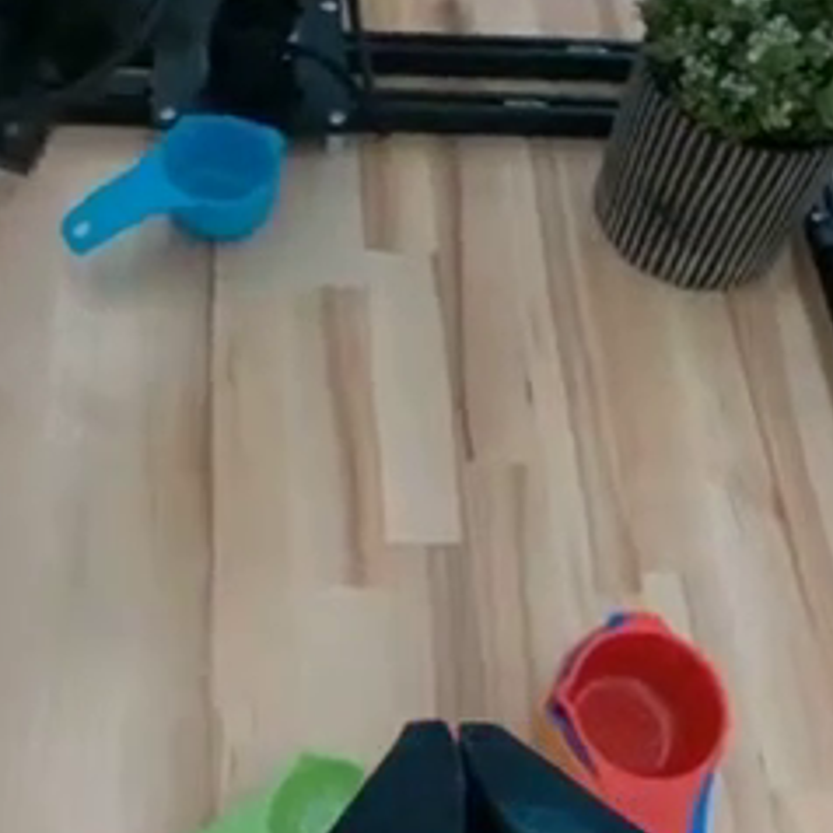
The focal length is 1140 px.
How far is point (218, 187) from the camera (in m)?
0.682
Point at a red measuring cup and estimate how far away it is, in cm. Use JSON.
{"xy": [638, 705], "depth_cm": 54.6}
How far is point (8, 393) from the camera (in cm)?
63.8
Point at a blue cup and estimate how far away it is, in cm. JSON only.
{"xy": [204, 176], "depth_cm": 68.1}
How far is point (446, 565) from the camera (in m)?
0.615
